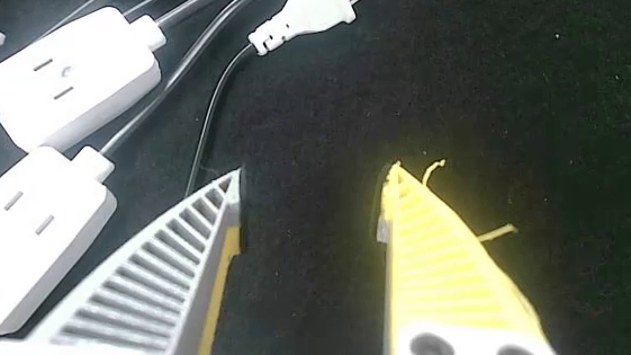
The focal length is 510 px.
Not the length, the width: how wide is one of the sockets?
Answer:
Around 0.034 m, I'd say.
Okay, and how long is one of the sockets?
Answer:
That's around 0.054 m.
